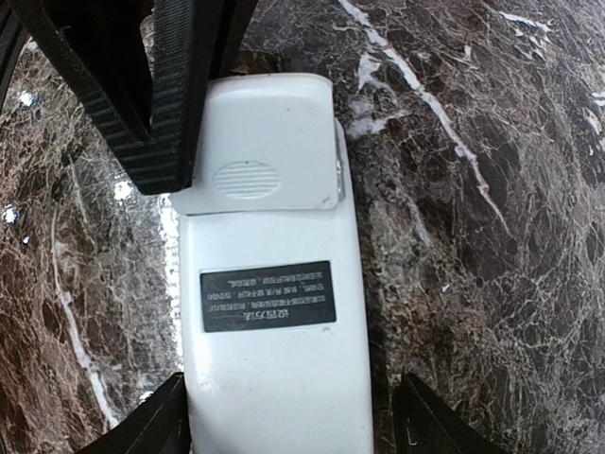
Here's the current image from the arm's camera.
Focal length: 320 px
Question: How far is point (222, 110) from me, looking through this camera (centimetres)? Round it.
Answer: 7 centimeters.

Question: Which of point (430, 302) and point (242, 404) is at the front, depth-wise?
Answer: Point (242, 404).

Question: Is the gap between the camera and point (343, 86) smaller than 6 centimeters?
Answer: No.

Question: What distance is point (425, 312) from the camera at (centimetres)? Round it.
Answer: 10 centimeters.

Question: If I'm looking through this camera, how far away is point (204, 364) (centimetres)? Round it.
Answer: 8 centimeters.

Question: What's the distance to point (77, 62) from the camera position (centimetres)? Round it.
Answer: 6 centimeters.

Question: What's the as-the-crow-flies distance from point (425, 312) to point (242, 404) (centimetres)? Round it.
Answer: 7 centimeters.

